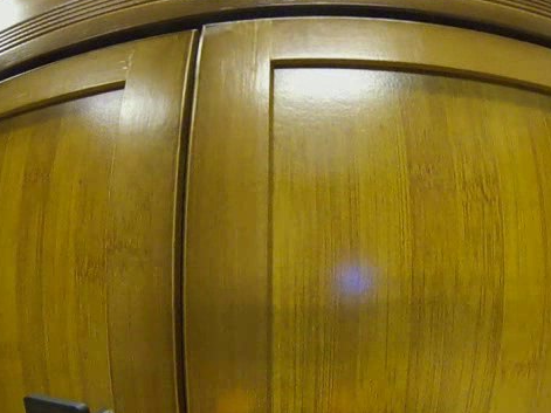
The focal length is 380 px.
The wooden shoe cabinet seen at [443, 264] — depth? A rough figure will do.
15 cm
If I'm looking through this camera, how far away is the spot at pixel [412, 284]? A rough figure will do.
15 cm
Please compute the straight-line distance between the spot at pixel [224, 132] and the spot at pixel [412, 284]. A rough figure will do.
11 cm
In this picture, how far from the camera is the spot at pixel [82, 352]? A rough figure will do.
16 cm
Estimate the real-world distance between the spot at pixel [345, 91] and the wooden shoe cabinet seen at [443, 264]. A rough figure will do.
10 cm
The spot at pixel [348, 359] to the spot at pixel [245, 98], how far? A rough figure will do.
14 cm
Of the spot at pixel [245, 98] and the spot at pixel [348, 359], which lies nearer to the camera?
The spot at pixel [348, 359]
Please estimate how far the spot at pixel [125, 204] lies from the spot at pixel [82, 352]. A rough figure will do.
9 cm
